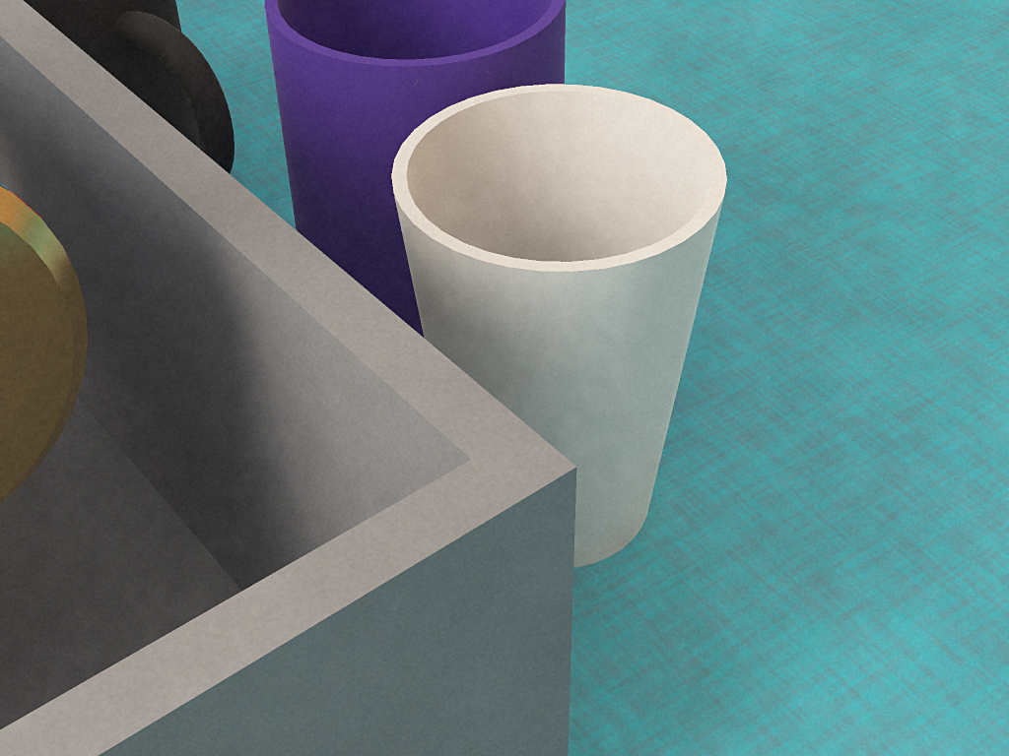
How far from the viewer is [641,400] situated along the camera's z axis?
29.4cm

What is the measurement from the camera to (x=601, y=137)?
0.31 m

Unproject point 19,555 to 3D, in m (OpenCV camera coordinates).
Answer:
(-0.117, 0.043, 0.332)

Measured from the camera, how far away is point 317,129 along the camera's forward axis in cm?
32.4

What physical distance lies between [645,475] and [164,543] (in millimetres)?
117

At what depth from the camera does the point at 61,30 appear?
384mm

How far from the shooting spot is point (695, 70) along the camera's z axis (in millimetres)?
505

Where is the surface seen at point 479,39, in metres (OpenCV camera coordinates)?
(-0.007, -0.091, 0.372)

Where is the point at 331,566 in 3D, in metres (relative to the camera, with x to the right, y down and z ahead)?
(-0.022, 0.024, 0.176)

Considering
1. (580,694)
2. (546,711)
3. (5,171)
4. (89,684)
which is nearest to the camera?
(89,684)

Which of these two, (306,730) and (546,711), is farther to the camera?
(546,711)

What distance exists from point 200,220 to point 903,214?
0.27m

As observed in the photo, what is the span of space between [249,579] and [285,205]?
0.17m

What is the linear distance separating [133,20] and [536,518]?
0.837ft

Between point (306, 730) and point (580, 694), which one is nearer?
point (306, 730)

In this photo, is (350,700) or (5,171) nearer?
(350,700)

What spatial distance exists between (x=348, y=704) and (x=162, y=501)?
17.4 centimetres

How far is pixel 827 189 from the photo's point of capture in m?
0.45

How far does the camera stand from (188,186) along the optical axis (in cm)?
24.1

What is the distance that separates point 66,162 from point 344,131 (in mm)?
65

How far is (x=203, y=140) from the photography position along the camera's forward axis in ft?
1.29

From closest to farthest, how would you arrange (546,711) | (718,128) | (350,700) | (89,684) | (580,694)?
(89,684) → (350,700) → (546,711) → (580,694) → (718,128)

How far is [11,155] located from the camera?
1.041 ft
